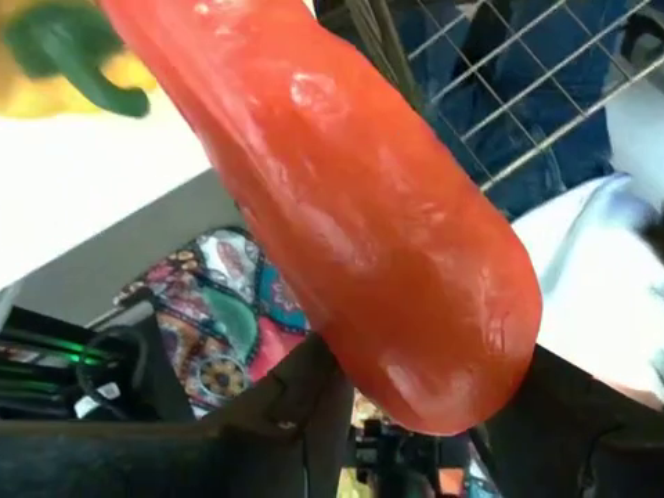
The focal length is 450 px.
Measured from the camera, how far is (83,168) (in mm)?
171

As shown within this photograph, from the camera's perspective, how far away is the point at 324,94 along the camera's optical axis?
0.072 m

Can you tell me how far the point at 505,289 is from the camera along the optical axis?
7.1 centimetres

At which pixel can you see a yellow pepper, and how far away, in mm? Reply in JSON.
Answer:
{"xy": [8, 56], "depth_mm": 118}

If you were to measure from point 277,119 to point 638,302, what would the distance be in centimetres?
68.6

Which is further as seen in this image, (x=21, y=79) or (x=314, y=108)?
(x=21, y=79)

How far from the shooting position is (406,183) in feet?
0.232

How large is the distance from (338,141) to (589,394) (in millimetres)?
54

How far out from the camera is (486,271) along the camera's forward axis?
0.070 meters

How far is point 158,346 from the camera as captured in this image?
6.919ft

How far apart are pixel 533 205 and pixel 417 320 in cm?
66.4

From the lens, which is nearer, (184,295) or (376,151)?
(376,151)

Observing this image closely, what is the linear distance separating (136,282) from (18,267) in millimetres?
2124

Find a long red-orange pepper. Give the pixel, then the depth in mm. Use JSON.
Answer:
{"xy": [356, 208], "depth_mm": 71}

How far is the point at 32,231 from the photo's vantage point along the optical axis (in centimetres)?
17.7

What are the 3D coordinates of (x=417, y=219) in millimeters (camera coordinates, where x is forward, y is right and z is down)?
(70, 14, -5)

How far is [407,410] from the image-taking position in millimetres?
76

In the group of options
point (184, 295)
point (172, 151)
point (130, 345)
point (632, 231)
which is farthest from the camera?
point (184, 295)

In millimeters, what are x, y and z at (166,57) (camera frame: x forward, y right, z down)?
(75, -27, -31)
